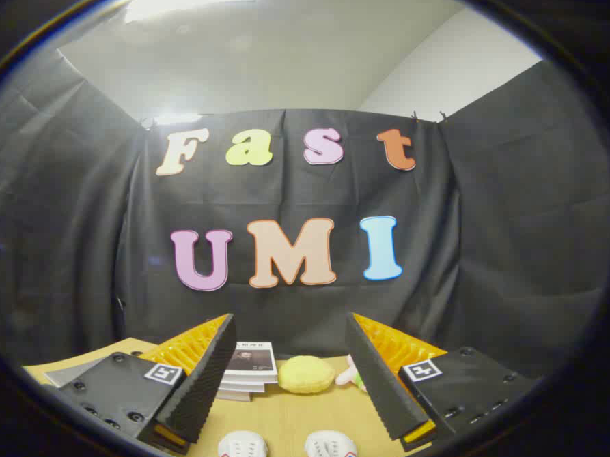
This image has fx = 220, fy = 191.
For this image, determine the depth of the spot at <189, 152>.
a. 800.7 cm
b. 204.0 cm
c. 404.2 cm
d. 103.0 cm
d
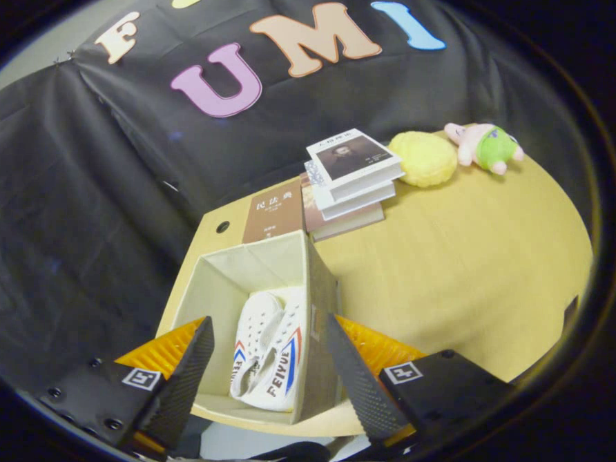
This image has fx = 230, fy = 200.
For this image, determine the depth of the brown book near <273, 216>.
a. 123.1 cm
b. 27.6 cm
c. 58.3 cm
c
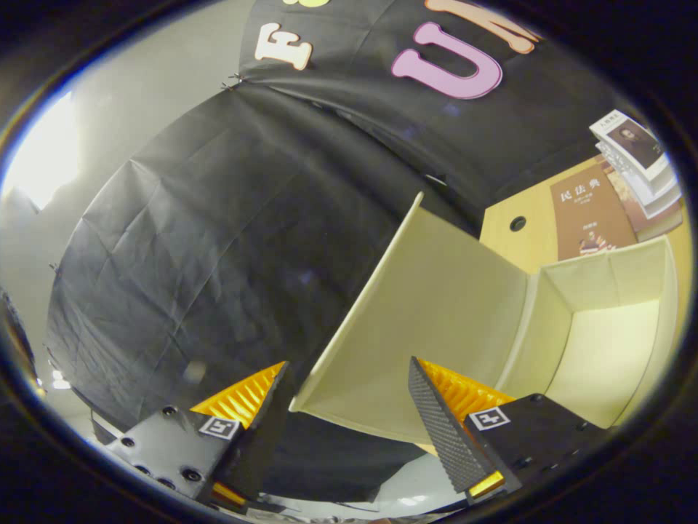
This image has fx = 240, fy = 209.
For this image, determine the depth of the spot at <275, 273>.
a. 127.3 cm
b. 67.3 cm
b
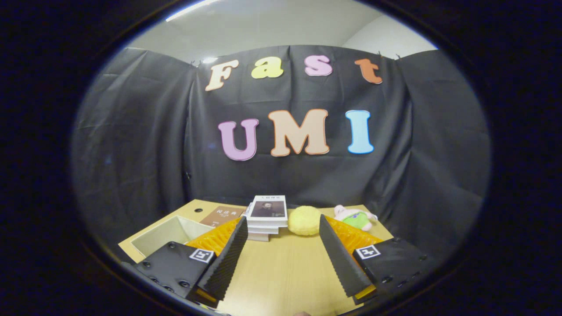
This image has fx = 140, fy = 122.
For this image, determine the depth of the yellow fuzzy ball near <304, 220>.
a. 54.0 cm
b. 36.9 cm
a
